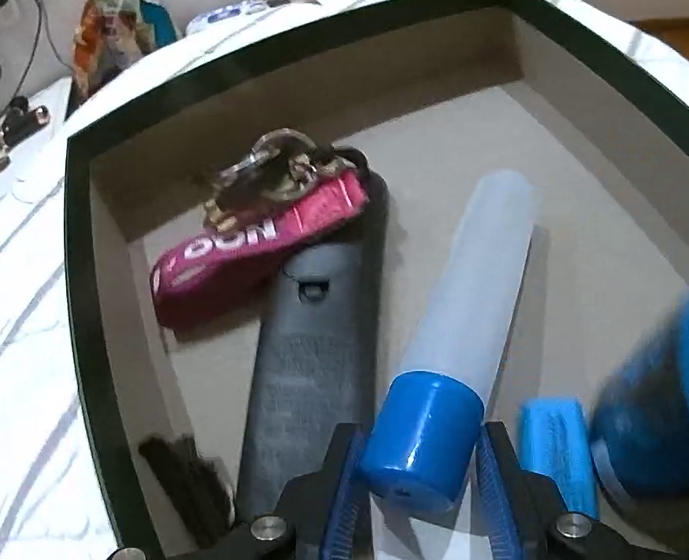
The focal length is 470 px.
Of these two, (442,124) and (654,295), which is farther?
(442,124)

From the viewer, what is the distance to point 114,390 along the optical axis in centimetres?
13.7

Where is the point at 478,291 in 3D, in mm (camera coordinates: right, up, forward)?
(40, -3, 140)

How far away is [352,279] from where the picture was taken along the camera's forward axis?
0.17 meters

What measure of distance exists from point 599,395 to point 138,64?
0.37 metres

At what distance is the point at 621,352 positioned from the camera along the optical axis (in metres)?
0.15

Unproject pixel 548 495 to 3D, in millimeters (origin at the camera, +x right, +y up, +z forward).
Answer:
(40, -43, 82)

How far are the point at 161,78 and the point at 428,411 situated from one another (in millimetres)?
298

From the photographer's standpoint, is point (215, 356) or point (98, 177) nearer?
point (215, 356)

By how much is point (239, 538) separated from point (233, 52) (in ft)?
0.66

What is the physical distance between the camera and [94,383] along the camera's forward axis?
0.417 ft

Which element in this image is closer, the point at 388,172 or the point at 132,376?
the point at 132,376

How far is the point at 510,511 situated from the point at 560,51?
0.711ft

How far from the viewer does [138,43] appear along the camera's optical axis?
855 mm

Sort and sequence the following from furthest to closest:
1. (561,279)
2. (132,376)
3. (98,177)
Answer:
(98,177) > (561,279) > (132,376)

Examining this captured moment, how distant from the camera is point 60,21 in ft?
2.69

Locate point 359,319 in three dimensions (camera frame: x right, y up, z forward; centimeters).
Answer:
(0.5, -1.4, 16.1)

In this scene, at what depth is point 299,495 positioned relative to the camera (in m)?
0.09

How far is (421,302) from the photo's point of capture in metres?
0.18

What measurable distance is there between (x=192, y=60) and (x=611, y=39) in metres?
0.30

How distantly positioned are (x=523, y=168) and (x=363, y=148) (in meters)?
0.08

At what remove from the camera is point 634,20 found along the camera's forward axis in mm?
1407

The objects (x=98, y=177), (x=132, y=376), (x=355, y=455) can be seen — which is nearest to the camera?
(x=355, y=455)
